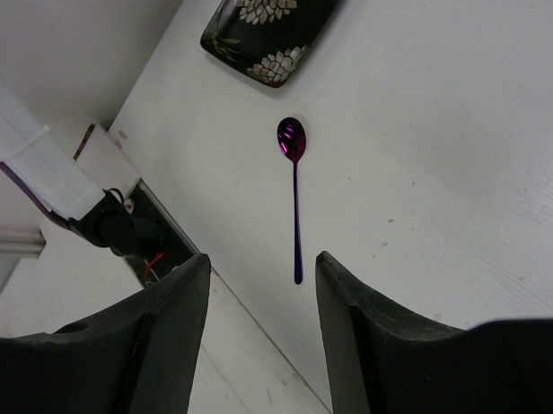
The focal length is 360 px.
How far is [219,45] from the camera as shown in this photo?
53.5cm

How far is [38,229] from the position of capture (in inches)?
30.12

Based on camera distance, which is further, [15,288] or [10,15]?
[15,288]

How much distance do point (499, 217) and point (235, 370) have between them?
35.7 centimetres

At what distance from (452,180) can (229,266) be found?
11.73 inches

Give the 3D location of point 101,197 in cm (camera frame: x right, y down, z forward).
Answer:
(-22.4, -1.2, 45.1)

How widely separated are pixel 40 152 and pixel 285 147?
0.917 ft

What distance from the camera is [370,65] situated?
0.425 meters

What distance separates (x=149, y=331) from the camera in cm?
7.5

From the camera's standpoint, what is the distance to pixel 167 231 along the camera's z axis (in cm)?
55.8

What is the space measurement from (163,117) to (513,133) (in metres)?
0.506

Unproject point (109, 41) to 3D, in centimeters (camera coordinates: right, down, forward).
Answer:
(-29.5, -29.3, 62.5)

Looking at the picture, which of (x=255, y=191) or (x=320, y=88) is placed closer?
(x=320, y=88)

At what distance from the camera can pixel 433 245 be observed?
1.183 feet

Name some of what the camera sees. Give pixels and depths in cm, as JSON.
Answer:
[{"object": "purple spoon", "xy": [295, 193], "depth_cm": 45.2}]

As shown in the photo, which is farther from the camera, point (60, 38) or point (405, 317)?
point (60, 38)

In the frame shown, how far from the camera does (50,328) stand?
695mm

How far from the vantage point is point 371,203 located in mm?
400
